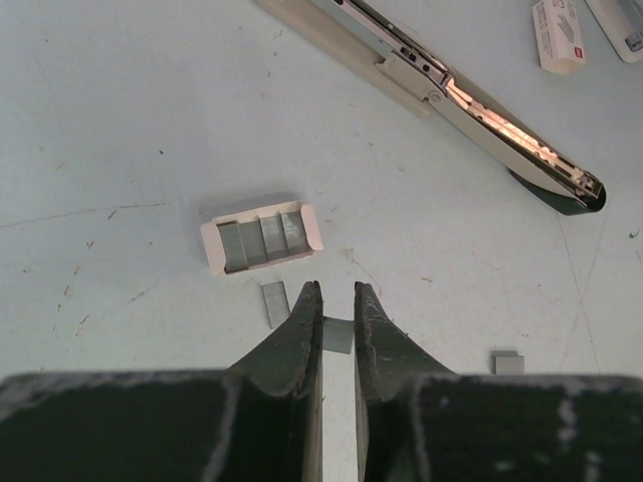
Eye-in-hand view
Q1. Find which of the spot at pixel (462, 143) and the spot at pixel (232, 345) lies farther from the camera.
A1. The spot at pixel (462, 143)

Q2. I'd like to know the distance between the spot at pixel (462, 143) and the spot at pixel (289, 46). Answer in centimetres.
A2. 13.7 centimetres

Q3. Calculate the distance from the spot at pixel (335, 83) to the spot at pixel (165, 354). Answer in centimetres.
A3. 19.9 centimetres

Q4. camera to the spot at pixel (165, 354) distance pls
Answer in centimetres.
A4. 24.0 centimetres

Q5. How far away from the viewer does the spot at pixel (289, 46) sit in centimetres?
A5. 28.7 centimetres

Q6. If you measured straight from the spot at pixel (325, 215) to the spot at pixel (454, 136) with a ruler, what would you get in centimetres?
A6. 11.5 centimetres

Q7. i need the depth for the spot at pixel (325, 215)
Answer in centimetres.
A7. 27.4 centimetres

